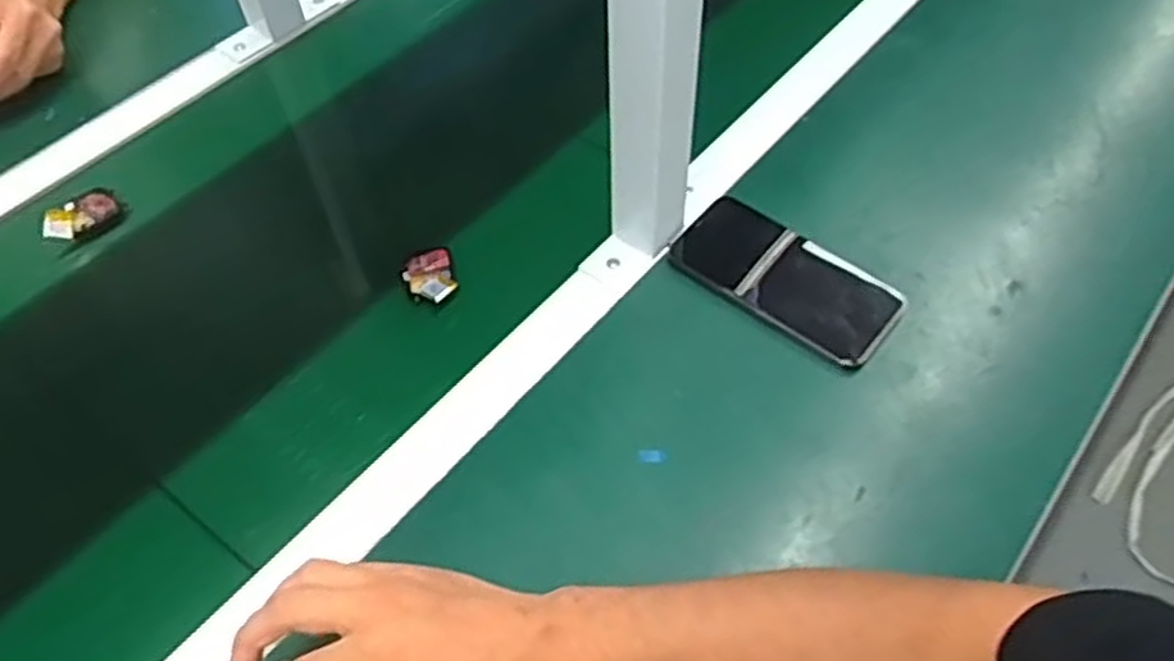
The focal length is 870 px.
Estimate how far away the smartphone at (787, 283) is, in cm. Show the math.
Opposite edges: (693, 223), (884, 338)
Real size across the line of sight ≈ 16.2 cm
Apparent size = √((884 − 693)² + (338 − 223)²) = 223 px
Distance = focal length × real size / apparent size = 870 × 16.2 / 223 = 63.2 cm
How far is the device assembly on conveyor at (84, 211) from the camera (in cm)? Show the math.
Opposite edges: (42, 237), (121, 200)
Real size across the line of sight ≈ 6.8 cm
Apparent size = √((121 − 42)² + (237 − 200)²) = 87 px
Distance = focal length × real size / apparent size = 870 × 6.8 / 87 = 68.0 cm
